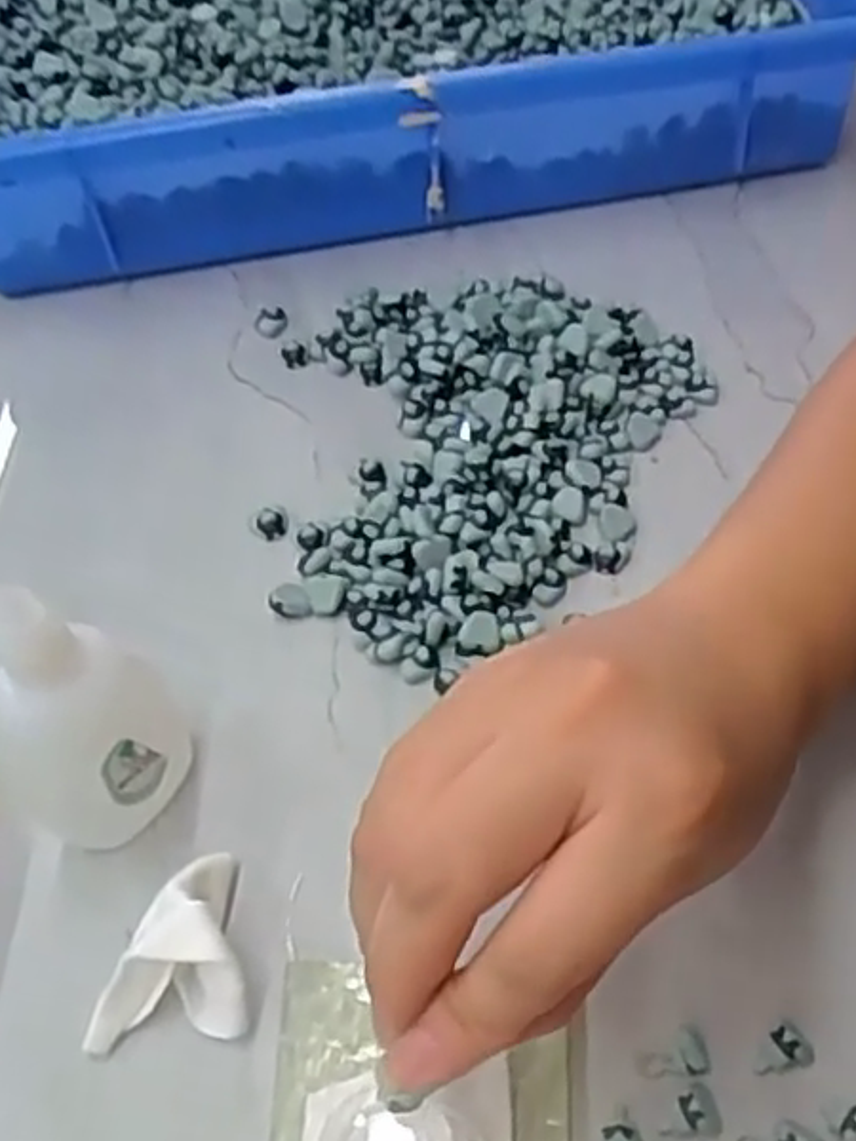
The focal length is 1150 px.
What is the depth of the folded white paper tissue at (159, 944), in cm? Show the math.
Edges: (219, 853), (219, 1041)
True size ≈ 4.6 cm
Apparent size = 1041 − 853 = 188 px
Depth = focal length × true size / apparent size = 1150 × 4.6 / 188 = 28.1 cm
